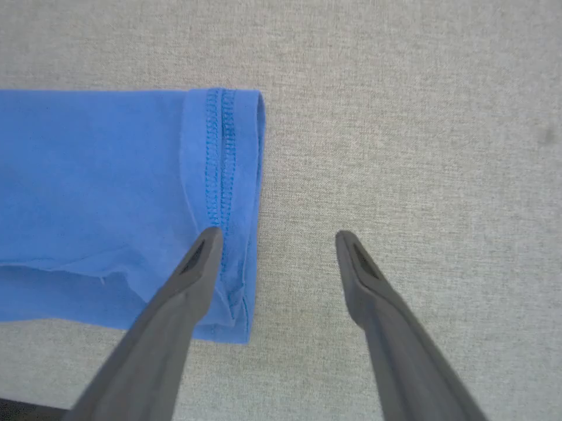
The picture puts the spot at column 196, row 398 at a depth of 154 mm.
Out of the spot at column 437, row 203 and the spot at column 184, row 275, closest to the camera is the spot at column 184, row 275.
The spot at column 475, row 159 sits 160 mm from the camera.
